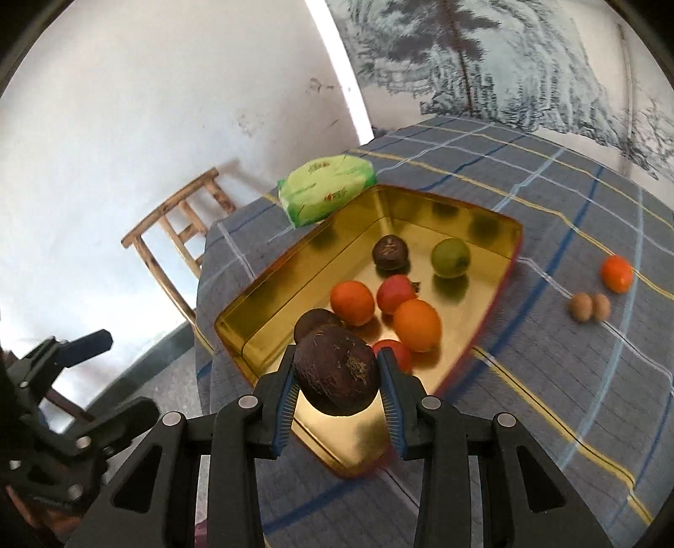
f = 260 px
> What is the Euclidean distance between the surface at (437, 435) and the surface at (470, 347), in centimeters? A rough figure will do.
9
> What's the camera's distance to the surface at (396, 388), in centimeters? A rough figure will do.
9
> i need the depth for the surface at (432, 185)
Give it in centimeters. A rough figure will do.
34
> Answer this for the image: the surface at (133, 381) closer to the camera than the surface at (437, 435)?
no
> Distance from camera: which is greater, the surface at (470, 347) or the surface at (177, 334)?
surface at (177, 334)
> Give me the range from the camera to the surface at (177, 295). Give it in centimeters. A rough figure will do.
72
